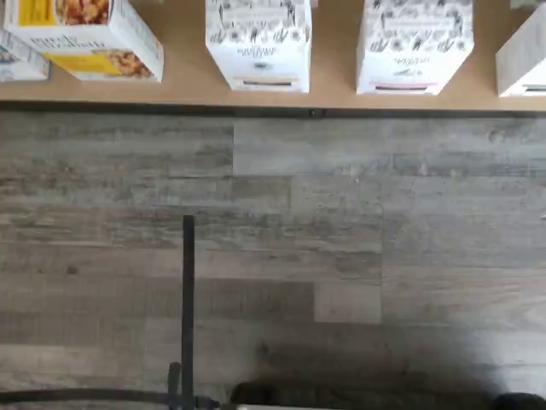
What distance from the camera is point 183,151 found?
86.6 centimetres

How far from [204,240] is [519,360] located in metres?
0.530

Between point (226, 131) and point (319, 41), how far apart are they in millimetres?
210

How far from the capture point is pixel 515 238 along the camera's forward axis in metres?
0.810

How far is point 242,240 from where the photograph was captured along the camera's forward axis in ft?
2.775

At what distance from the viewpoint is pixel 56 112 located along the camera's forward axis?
0.888 metres

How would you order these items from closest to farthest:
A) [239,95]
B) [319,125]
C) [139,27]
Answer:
[139,27], [239,95], [319,125]

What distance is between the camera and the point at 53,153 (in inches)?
34.84

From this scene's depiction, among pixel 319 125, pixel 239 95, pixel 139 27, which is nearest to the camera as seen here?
pixel 139 27

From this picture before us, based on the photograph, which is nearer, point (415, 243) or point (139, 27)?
point (139, 27)

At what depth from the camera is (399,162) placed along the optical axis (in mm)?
833

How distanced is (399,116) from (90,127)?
0.519 meters

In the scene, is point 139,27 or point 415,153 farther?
point 415,153

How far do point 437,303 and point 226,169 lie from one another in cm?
40.2

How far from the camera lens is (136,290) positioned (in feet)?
2.811

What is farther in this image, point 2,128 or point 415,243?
point 2,128

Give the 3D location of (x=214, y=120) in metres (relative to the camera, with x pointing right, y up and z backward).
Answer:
(-0.111, 0.157, -0.866)

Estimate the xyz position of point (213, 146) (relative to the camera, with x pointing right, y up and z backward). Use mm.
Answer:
(-112, 114, -862)

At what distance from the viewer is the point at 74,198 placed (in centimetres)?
87.6

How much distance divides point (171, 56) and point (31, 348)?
0.533m

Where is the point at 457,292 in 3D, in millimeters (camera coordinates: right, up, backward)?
(278, -122, -811)

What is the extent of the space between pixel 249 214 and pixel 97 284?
0.280 m

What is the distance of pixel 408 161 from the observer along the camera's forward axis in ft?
2.729
